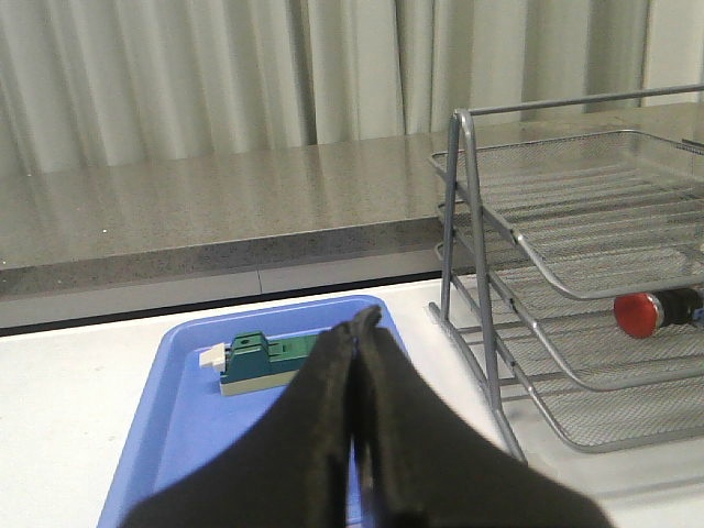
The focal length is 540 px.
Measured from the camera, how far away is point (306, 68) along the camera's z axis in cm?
123.3

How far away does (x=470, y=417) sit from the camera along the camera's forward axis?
497 millimetres

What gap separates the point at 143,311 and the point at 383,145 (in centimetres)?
65.8

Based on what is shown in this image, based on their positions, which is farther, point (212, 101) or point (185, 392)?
point (212, 101)

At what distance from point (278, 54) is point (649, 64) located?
87.7 centimetres

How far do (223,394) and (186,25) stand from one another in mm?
917

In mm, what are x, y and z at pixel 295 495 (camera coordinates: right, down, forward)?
(-6, 29, 61)

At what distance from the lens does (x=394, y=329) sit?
1.934 feet

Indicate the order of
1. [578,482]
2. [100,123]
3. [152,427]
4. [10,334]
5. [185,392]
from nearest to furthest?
[578,482]
[152,427]
[185,392]
[10,334]
[100,123]

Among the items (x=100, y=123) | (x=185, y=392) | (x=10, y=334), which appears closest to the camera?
(x=185, y=392)

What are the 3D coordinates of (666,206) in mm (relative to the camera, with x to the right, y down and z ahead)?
(310, -33, 539)

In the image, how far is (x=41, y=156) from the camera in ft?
3.943

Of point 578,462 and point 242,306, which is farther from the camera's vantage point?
point 242,306

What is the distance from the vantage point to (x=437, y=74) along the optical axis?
48.96 inches

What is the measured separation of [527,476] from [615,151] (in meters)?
0.697

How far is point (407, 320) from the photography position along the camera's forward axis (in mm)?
666

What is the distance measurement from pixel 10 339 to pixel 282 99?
74.6 cm

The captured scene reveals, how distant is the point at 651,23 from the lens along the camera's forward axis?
4.146ft

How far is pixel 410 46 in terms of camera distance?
1221 mm

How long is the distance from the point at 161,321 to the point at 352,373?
67.1 centimetres

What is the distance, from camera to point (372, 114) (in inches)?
49.57

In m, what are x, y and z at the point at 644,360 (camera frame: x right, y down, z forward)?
(0.276, 0.115, 0.517)

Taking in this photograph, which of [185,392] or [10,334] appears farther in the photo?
[10,334]
